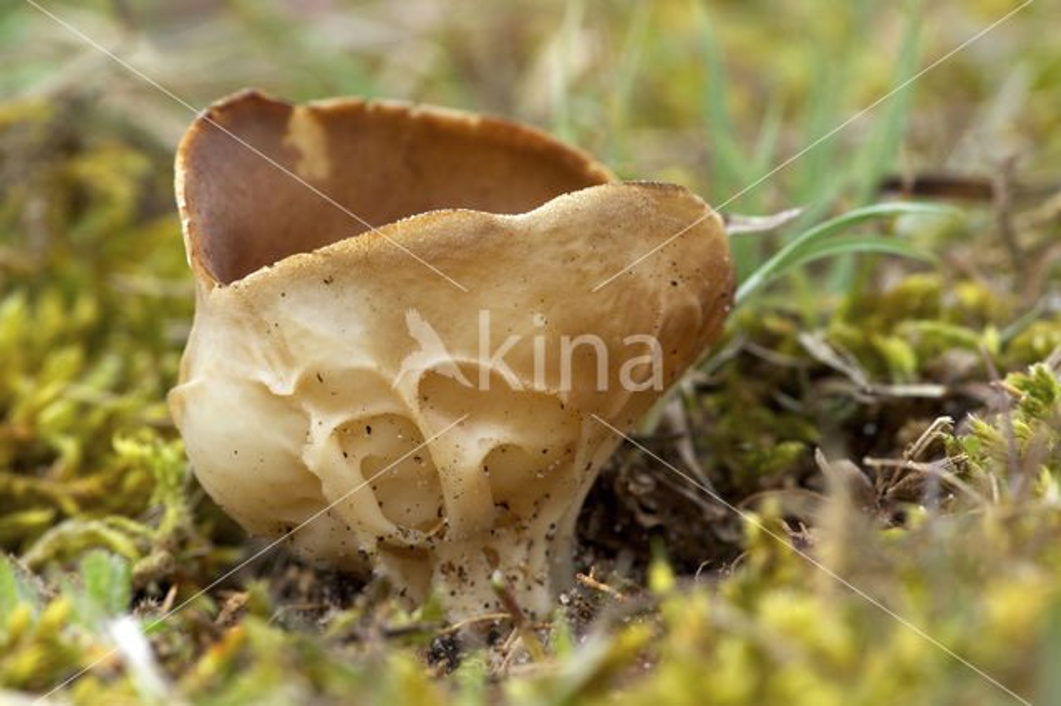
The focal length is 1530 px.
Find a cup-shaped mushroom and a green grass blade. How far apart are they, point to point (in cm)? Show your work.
Cup-shaped mushroom: pixel (428, 332), depth ≈ 13.8 cm
Green grass blade: pixel (824, 234), depth ≈ 16.5 cm
Offset across the image ≈ 4.2 cm
Depth offset = 16.5 - 13.8 = 2.7 cm
Distance = √(offset across the image² + depth offset²) = √(4.2² + 2.7²) = 5.0 cm
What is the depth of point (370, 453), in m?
0.145
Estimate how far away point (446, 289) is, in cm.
13.7
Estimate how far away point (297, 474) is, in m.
0.146
